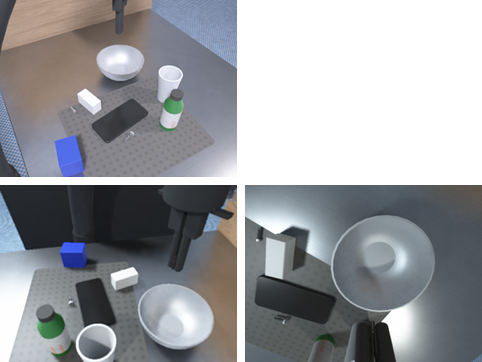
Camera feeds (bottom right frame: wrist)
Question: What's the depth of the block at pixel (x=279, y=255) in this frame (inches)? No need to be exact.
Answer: 10

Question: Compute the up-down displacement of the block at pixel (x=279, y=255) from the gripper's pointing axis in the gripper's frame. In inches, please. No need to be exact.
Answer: up by 1

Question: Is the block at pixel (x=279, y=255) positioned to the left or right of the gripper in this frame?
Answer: left

